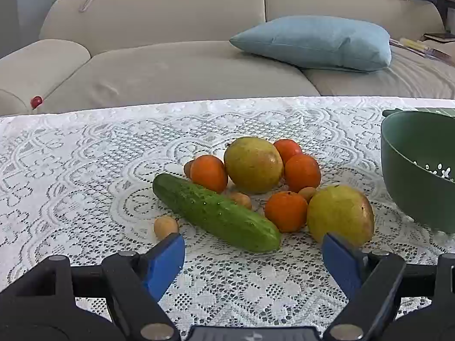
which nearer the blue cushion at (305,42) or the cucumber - The cucumber.
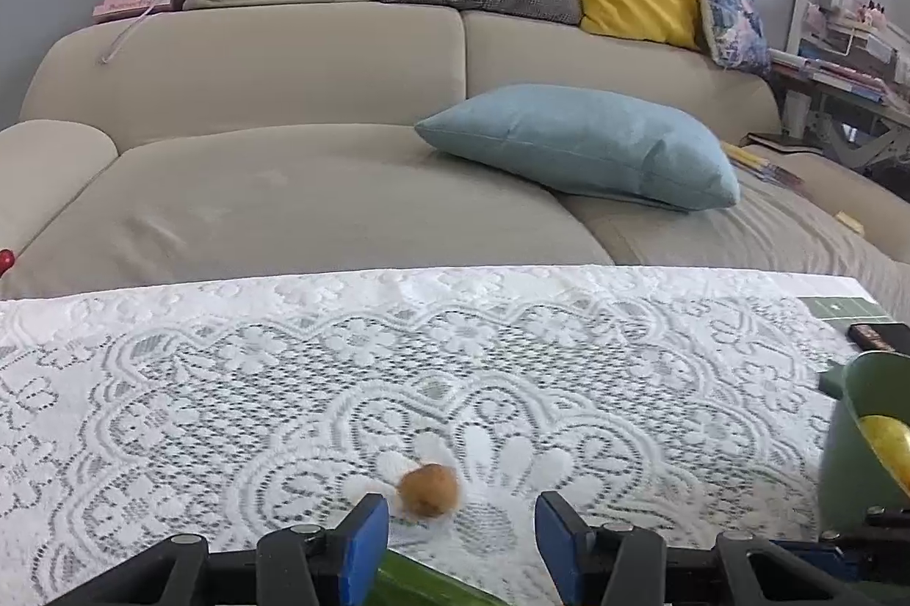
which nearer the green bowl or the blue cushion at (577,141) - The green bowl.
